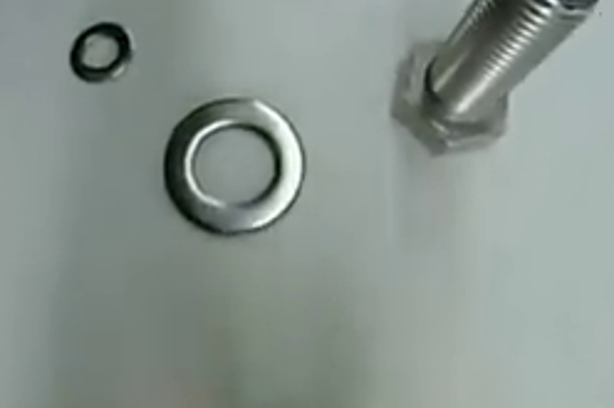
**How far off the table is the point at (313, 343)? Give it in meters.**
0.000

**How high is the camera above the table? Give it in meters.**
0.131

